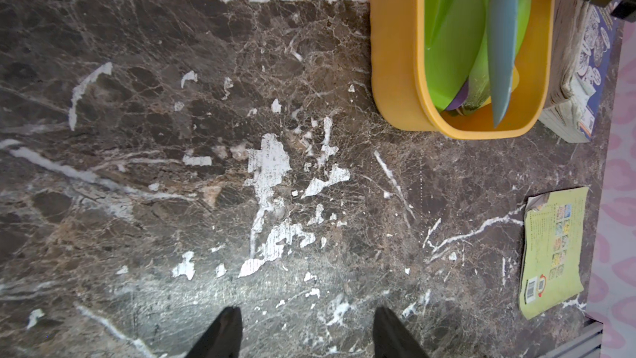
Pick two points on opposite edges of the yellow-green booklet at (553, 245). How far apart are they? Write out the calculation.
True size ≈ 18.1 cm
Endpoints: (550, 308), (556, 191)
Size in the image = sqrt((556 - 550)^2 + (308 - 191)^2) = 117 px
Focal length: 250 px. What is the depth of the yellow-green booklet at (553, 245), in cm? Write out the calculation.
Distance = focal length * true size / size in the image = 250 * 18.1 / 117 = 38.7 cm
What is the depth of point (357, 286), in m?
0.239
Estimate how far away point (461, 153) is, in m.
0.286
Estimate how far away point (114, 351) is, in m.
0.161
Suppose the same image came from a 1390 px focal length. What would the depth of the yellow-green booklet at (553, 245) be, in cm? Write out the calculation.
Distance = focal length * true size / size in the image = 1390 * 18.1 / 117 = 215.0 cm
